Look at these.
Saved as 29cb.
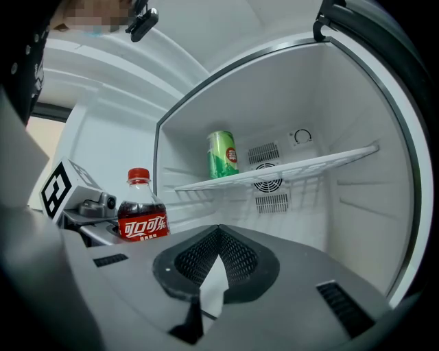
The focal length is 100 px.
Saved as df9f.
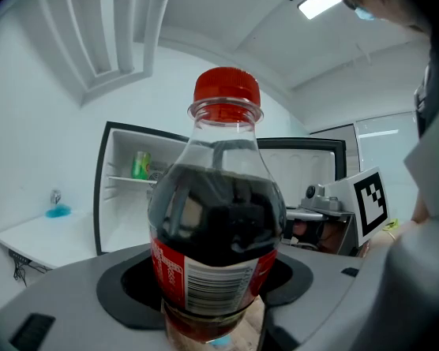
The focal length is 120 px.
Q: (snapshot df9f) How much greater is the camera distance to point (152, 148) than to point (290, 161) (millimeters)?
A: by 148 millimeters
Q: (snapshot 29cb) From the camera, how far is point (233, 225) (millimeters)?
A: That's 318 millimeters.
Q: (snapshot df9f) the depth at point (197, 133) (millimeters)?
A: It's 68 millimeters away.
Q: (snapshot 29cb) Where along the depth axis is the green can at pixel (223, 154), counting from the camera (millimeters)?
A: 202 millimeters from the camera.
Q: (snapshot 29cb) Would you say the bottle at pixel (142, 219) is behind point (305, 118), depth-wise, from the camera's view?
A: no
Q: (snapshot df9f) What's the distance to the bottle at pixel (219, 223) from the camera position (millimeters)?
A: Approximately 46 millimeters.
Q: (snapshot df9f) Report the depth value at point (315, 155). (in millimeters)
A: I'd say 288 millimeters.
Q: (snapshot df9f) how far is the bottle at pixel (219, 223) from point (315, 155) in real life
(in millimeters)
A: Roughly 370 millimeters.
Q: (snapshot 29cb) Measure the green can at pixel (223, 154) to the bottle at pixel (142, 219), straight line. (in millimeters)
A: Roughly 168 millimeters.
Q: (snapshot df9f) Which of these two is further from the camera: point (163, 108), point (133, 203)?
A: Point (163, 108) is farther.
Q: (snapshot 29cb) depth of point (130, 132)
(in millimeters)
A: Depth: 491 millimeters.
